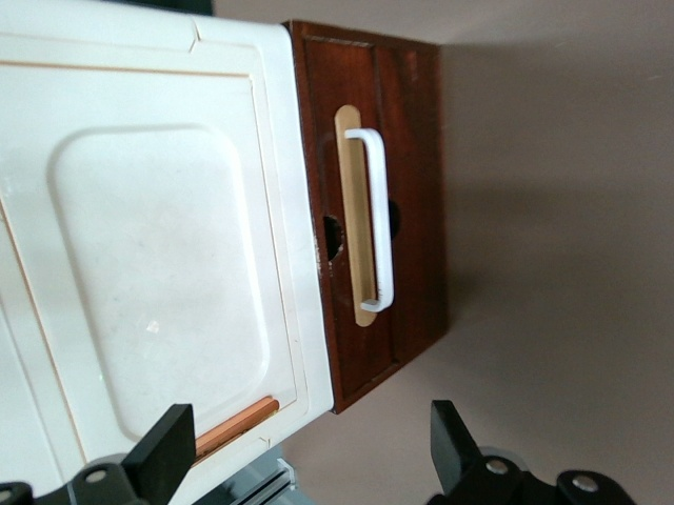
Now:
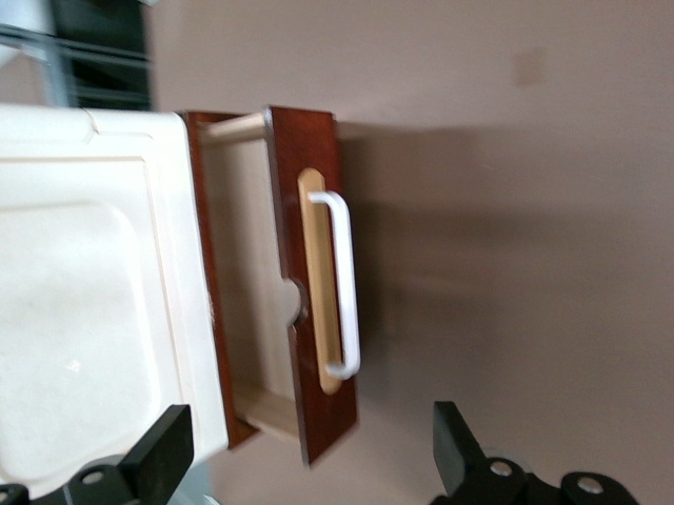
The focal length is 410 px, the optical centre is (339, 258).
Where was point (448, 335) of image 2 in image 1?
[584, 286]
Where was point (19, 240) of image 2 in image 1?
[126, 167]
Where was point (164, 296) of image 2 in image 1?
[272, 240]
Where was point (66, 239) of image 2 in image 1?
[173, 169]
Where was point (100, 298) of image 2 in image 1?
[209, 240]
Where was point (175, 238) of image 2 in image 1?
[282, 173]
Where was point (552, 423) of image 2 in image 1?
out of view
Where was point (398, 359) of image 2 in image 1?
[515, 316]
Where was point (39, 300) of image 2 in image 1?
[149, 239]
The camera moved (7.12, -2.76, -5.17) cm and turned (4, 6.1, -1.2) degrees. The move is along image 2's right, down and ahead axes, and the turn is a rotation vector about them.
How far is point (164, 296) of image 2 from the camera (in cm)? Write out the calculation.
Match in image 1: (272, 240)
Lens distortion: small
Without the rotation = (272, 240) rotated by (-4, -6.1, 1.2) degrees = (226, 267)
Disparity in x = 226 - 164 = 62 px
Pixels from centre = 226 - 339 = -113 px
Depth = (focal length * move right - pixels from centre * move ahead) / disparity = (410 * 7.12 - (-113) * (-5.17)) / 62 = (2919.2 - 584.21) / 62 = 2334.99 / 62 = 37.7 cm
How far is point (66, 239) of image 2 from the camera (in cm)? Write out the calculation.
Match in image 1: (173, 169)
Lens distortion: small
Without the rotation = (173, 169) rotated by (-4, -6.1, 1.2) degrees = (124, 191)
Disparity in x = 124 - 66 = 58 px
Pixels from centre = 124 - 339 = -215 px
Depth = (focal length * move right - pixels from centre * move ahead) / disparity = (410 * 7.12 - (-215) * (-5.17)) / 58 = (2919.2 - 1111.55) / 58 = 1807.65 / 58 = 31.2 cm
